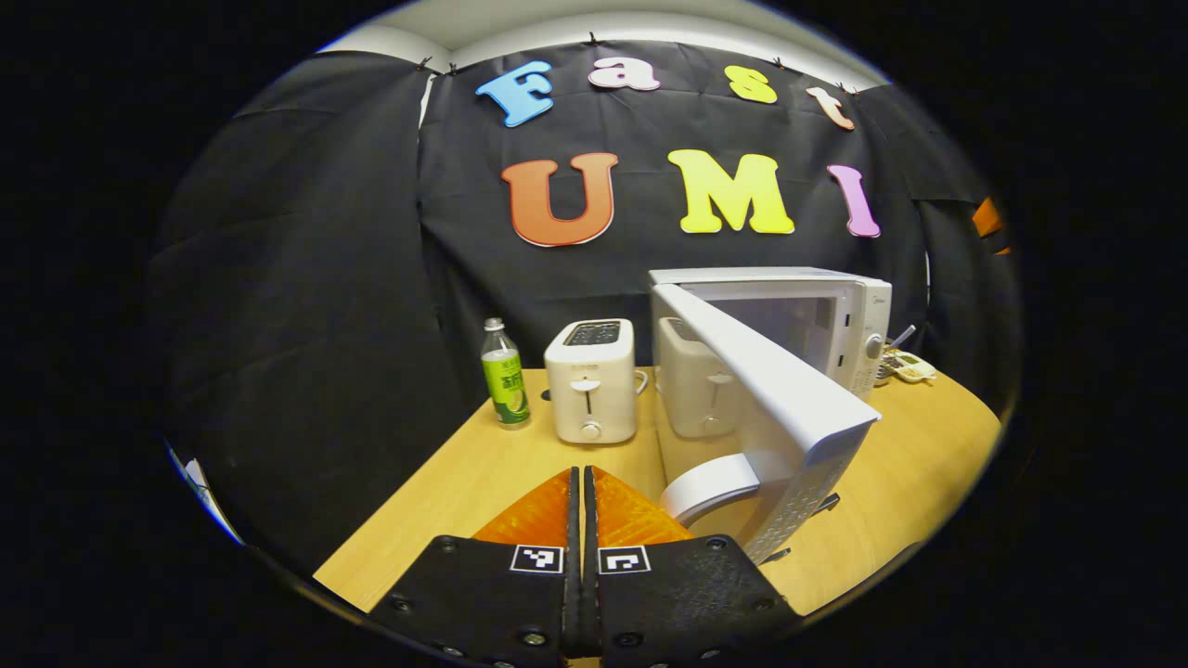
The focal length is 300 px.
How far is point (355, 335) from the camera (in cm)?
52.3
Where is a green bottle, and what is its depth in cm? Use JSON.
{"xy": [501, 353], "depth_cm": 43.3}
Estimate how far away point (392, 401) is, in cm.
60.8
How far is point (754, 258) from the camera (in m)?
0.68
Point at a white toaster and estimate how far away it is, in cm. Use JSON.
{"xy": [591, 349], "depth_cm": 39.3}
